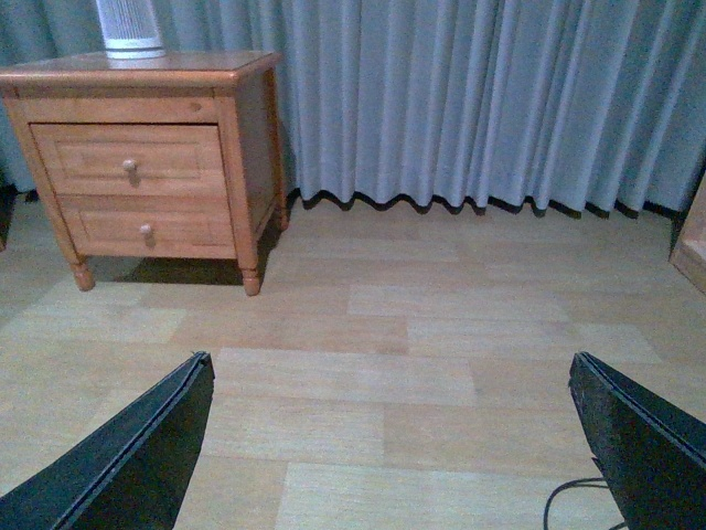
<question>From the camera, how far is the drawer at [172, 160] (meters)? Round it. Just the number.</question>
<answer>0.86</answer>
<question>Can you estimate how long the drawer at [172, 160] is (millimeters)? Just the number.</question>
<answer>370</answer>
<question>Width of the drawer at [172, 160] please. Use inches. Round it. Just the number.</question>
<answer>6</answer>
